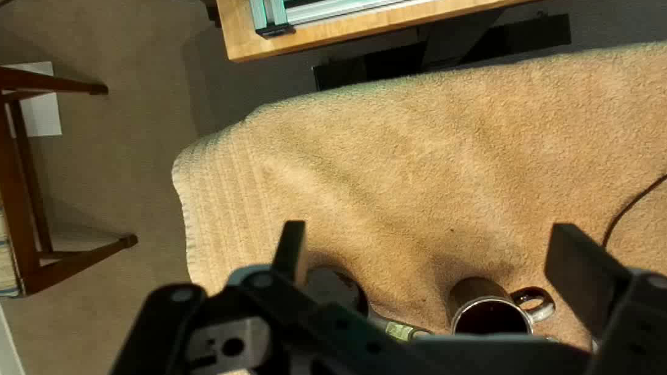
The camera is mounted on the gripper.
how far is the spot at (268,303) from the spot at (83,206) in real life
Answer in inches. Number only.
59.2
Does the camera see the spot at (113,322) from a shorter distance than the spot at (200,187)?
No.
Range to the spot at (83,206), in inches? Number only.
55.3
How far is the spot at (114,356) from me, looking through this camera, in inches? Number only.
57.3
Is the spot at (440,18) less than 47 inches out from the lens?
Yes.
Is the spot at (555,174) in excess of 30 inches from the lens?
No.
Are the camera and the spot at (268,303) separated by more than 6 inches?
No.
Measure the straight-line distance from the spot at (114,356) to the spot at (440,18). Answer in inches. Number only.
57.3
